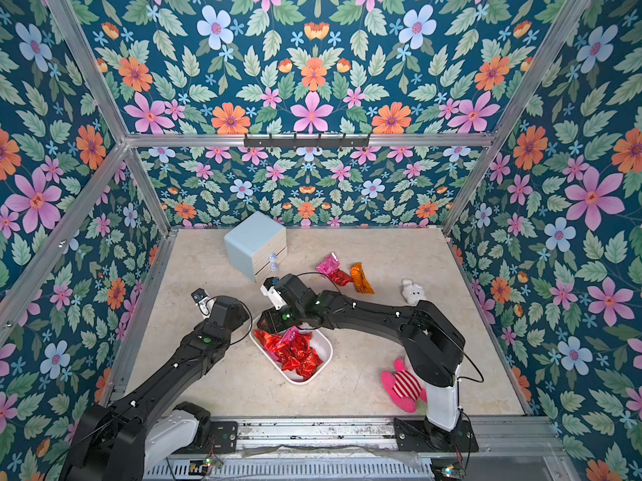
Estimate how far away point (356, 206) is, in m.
1.183
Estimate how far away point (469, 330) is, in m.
0.941
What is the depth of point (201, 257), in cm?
114.0
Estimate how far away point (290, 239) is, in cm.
119.8
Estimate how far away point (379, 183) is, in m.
1.109
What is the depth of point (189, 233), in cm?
122.3
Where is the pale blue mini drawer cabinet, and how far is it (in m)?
(258, 244), 0.969 m
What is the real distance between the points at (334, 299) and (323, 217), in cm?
62.7
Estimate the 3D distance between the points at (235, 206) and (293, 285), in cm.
61.1
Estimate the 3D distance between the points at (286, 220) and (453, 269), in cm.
67.4
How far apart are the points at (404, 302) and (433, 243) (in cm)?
33.5
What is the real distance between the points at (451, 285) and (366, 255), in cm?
31.3
